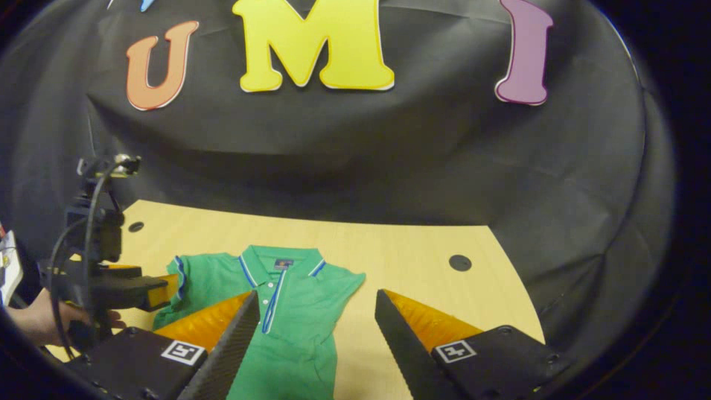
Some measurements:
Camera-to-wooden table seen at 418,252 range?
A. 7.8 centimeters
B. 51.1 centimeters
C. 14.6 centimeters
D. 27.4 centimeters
B
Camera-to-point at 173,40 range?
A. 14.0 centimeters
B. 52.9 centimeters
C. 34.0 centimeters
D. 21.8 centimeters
C
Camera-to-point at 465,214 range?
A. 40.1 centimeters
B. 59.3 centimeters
B
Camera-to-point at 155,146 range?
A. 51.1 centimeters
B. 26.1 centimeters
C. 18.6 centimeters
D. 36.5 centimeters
A
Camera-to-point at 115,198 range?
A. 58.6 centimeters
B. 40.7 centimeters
A
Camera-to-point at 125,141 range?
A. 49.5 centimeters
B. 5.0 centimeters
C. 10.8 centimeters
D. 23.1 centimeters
A
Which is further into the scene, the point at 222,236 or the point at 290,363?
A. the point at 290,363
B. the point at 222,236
B
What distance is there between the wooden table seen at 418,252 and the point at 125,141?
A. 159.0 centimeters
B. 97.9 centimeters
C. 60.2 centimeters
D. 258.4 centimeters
B
